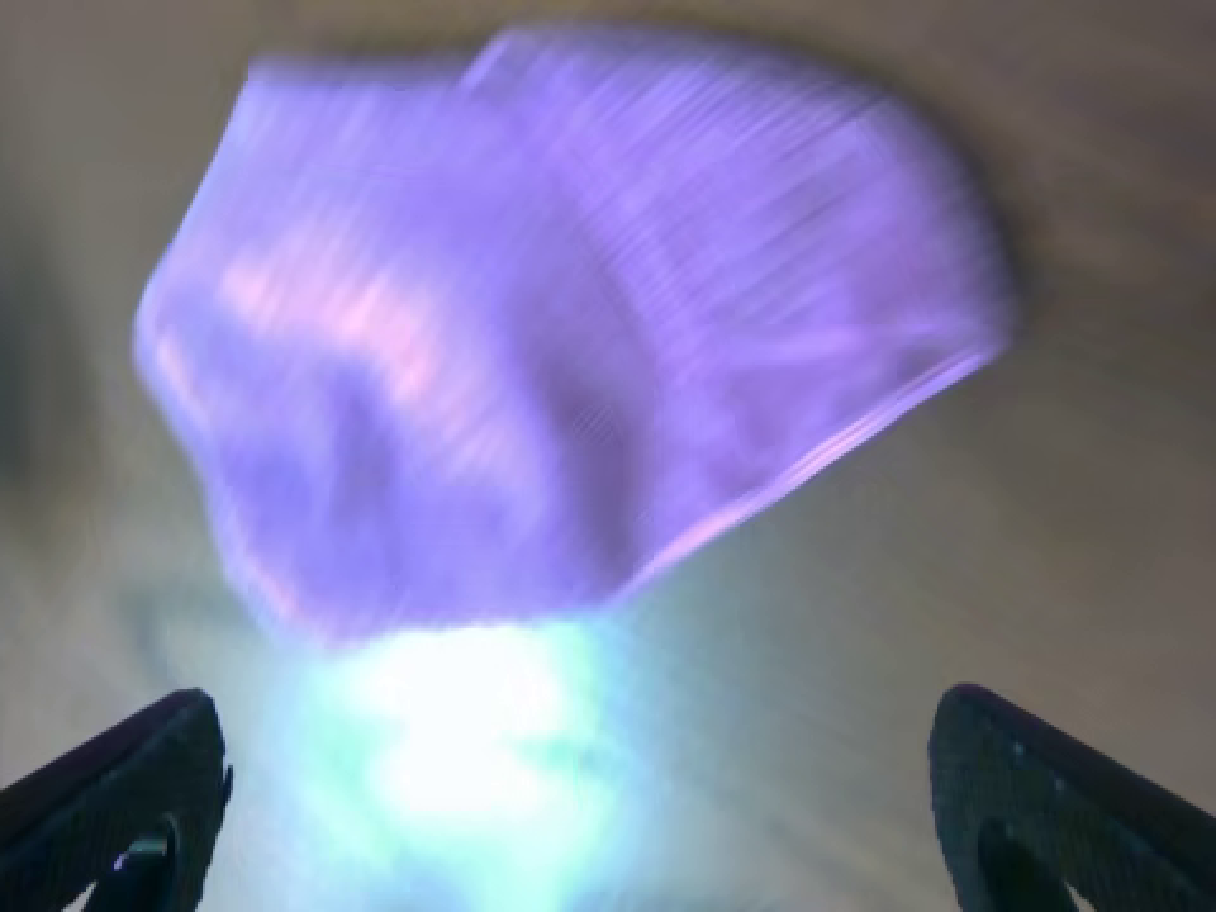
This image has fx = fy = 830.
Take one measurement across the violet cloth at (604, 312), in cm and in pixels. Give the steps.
Physical size ≈ 27.1 cm
Edges: (143, 374), (1002, 260)
Apparent size = √((1002 - 143)² + (374 - 260)²) = 867 px
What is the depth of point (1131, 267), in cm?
19.3
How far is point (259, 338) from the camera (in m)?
0.27
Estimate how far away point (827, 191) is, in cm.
21.2
